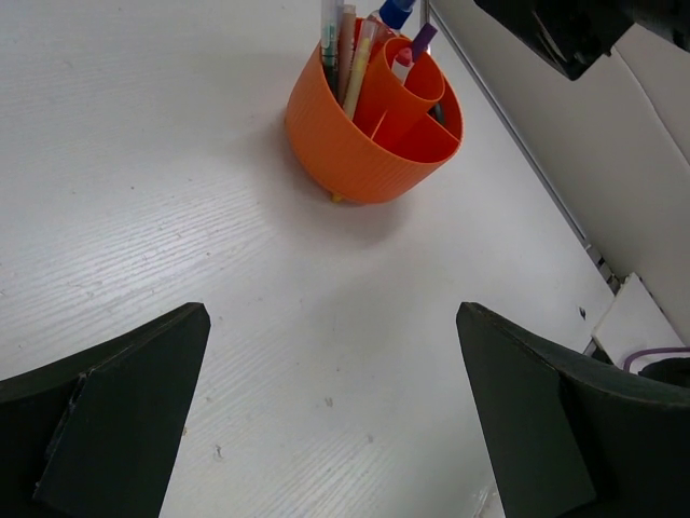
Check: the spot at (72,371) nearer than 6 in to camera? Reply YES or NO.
YES

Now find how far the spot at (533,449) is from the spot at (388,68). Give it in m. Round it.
0.30 m

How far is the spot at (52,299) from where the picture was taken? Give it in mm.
262 mm

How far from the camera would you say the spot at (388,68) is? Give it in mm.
321 mm

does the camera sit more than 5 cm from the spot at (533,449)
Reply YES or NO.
YES

